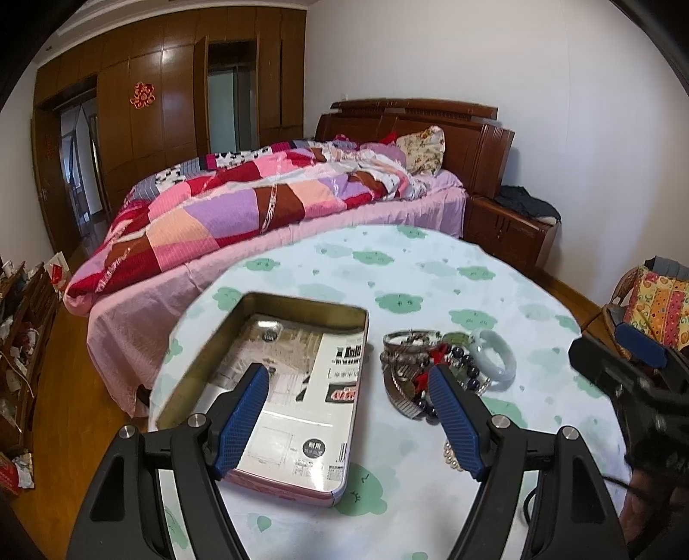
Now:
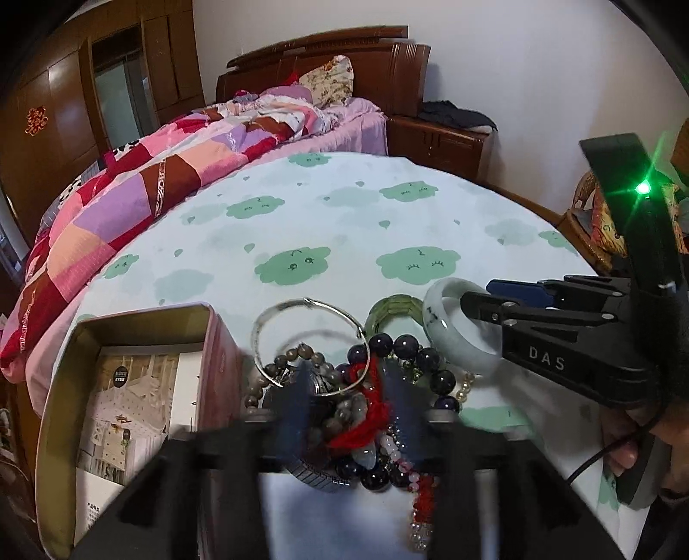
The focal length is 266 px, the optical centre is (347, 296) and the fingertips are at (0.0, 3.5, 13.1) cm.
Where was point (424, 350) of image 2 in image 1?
[466, 355]
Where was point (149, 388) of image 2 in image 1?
[297, 347]
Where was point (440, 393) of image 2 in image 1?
[471, 377]
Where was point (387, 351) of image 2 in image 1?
[448, 352]
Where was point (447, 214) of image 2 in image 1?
[497, 293]
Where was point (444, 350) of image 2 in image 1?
[477, 362]
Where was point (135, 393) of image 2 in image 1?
[283, 348]
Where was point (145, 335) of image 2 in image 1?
[296, 315]
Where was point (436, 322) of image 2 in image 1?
[477, 345]
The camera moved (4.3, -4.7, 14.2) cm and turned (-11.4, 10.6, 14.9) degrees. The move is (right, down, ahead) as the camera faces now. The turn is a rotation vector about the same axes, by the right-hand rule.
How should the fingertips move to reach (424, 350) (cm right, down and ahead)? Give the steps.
Match in image 1: (466, 355)
Lens distortion: small
Corrected for the turn = (466, 355) rotated by (11.4, -10.6, -14.9) degrees = (414, 276)
Shift in y = 276 - 350 = -74 px
Pixels from centre = 276 - 296 = -20 px
Depth = (focal length · move down - pixels from centre · move ahead) / shift = (266 · (-4.7) - (-20) · 14.2) / (-74) = (-1250.2 - (-284)) / (-74) = -966.2 / (-74) = 13.1 cm
Right of the camera ≈ 4.0 cm
Down from the camera ≈ 2.7 cm
Offset = (right, down, depth) - fingertips = (4.0, 2.7, 13.1) - (0.0, 3.5, 13.1) = (4.0, -0.8, 0.0) cm
Between the fingers? maybe
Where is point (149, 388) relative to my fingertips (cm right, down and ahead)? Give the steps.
Match in image 1: (297, 347)
Lens distortion: too large to triangulate
Depth by eye ≈ 14.5 cm
Right of the camera ≈ -14.4 cm
Down from the camera ≈ 6.7 cm
Offset = (right, down, depth) - fingertips = (-14.4, 6.7, 14.5) - (0.0, 3.5, 13.1) = (-14.4, 3.2, 1.4) cm
Between the fingers? no
